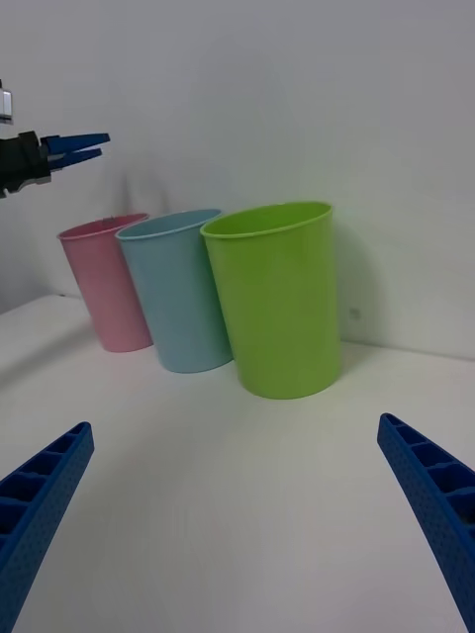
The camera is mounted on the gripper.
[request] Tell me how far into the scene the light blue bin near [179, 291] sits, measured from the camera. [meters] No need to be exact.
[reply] The depth is 0.54 m.
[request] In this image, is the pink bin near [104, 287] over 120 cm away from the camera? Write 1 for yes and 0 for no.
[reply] 0
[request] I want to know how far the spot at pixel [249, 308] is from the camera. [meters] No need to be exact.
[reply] The depth is 0.46 m.
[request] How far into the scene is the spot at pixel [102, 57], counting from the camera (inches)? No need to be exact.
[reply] It's roughly 26 in from the lens.
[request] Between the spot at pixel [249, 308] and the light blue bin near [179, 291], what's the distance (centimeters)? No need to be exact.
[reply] roughly 12 cm
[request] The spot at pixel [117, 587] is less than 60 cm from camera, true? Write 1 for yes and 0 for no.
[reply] 1
